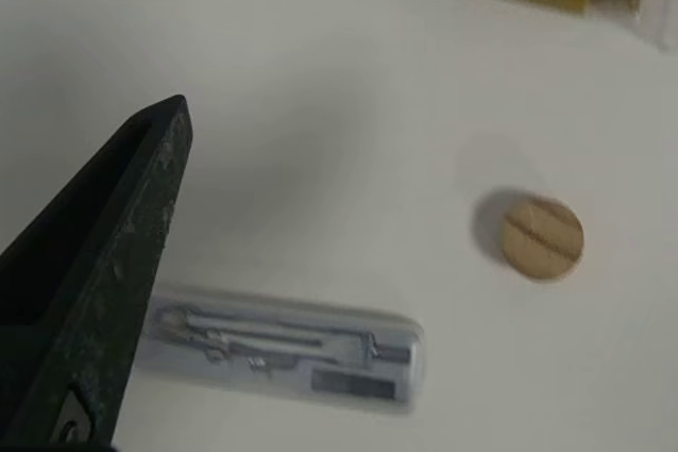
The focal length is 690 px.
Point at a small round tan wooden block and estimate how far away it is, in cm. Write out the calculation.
Location: (543, 232)
Endpoints: (542, 199), (542, 280)
Size in the image = 280 - 199 = 81 px
Real size ≈ 3.1 cm
Distance from the camera = focal length · real size / size in the image = 690 · 3.1 / 81 = 26.4 cm
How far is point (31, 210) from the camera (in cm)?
31.8
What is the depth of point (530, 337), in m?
0.281
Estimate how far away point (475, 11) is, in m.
0.299
